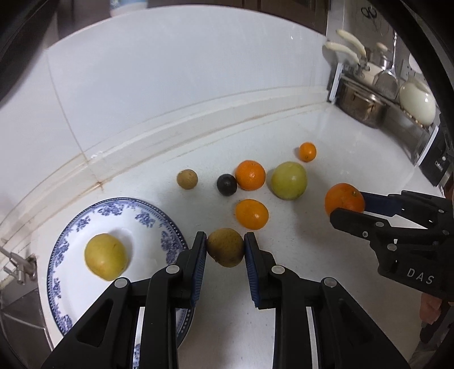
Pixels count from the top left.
Compare the depth of the yellow fruit @ 106,258 and the small orange fruit @ 251,213; which is closer to the camera?
A) the small orange fruit
B) the yellow fruit
Answer: B
the blue-and-white plate vs the dark purple fruit @ 226,183, which is further away
A) the dark purple fruit
B) the blue-and-white plate
Answer: A
Could you tell me the width of the dark purple fruit @ 226,183?
A) 6.2 cm
B) 2.5 cm
C) 3.9 cm
D) 9.7 cm
Answer: B
Let me know whether the small orange fruit @ 251,213 exceeds 5 cm in width.
A) No
B) Yes
Answer: A
